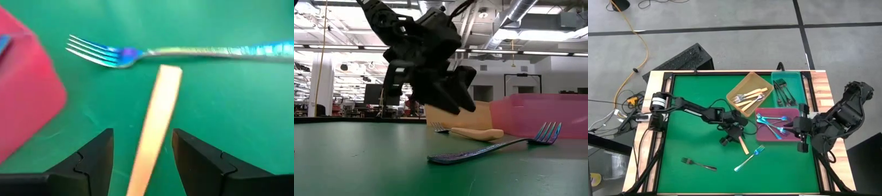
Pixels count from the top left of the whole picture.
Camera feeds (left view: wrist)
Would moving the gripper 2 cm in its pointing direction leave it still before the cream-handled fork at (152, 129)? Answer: yes
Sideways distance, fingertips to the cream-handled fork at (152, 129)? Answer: Roughly 1.0 cm right.
